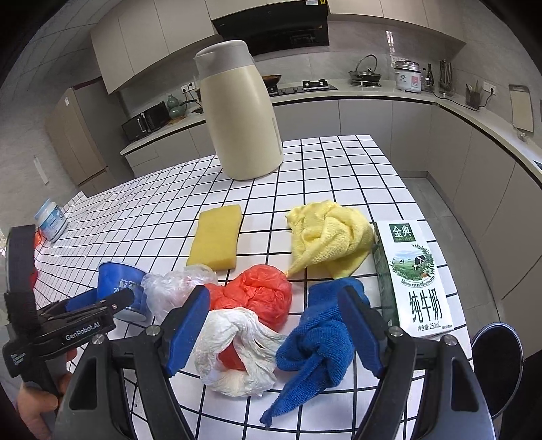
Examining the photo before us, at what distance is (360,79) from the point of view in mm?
1257

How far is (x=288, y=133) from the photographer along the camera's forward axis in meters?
1.470

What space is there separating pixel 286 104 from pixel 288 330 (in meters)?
1.520

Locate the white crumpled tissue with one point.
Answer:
(237, 351)

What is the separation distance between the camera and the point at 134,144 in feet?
5.212

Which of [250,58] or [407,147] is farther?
[407,147]

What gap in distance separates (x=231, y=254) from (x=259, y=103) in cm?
24.8

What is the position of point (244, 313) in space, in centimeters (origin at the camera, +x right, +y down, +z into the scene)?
(-2.1, 5.9, 14.3)

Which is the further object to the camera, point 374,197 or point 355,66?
point 355,66

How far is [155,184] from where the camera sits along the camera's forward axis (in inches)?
19.38

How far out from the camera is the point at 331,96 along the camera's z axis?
122.5cm

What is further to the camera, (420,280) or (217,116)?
(217,116)

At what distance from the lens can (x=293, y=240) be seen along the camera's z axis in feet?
0.729

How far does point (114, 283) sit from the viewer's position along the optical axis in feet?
0.570

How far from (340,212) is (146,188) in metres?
0.518

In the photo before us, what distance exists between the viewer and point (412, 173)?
1550 mm

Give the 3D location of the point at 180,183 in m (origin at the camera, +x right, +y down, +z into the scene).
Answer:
(-0.219, -0.116, 0.447)

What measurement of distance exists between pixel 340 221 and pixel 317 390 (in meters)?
0.151
